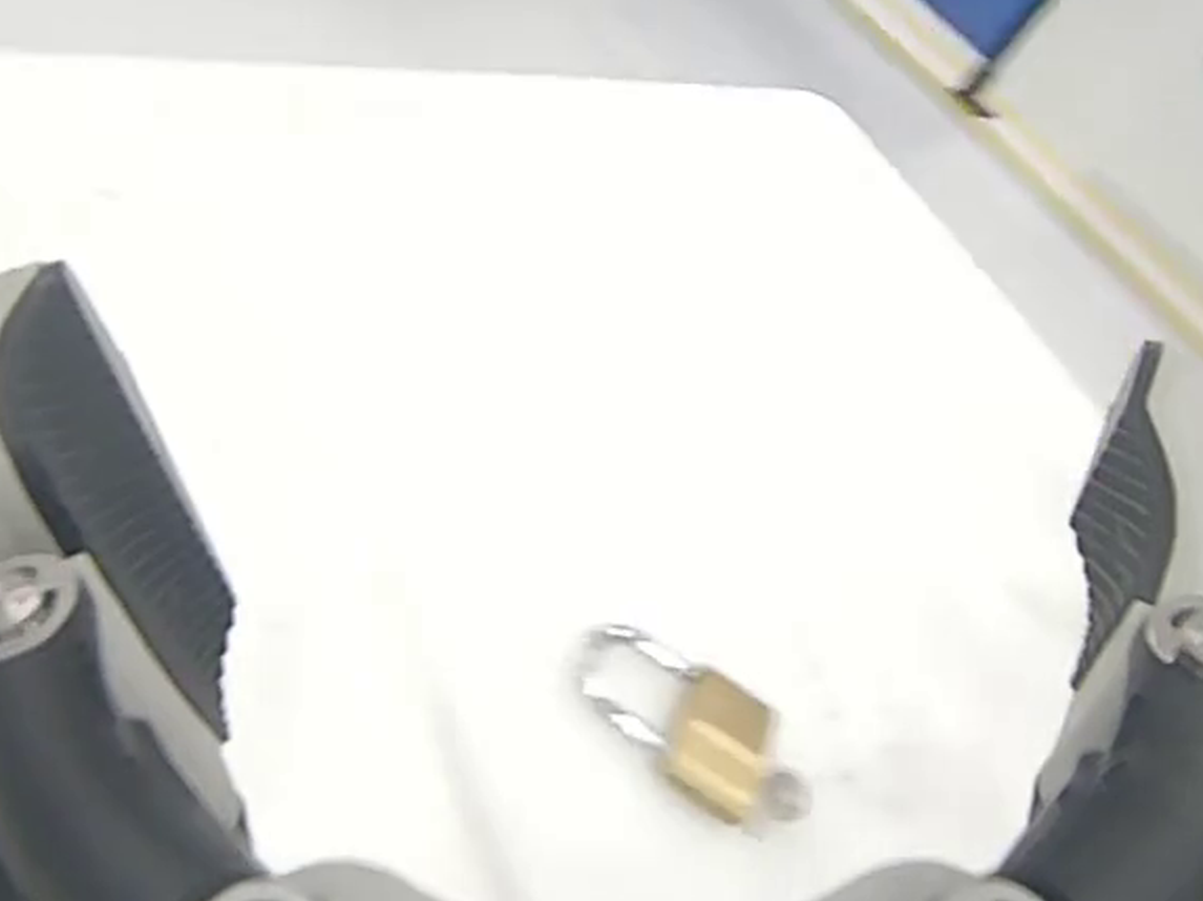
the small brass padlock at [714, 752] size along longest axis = 10.2 centimeters
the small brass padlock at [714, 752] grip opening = 4.0 centimeters
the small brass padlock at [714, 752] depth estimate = 34.8 centimeters
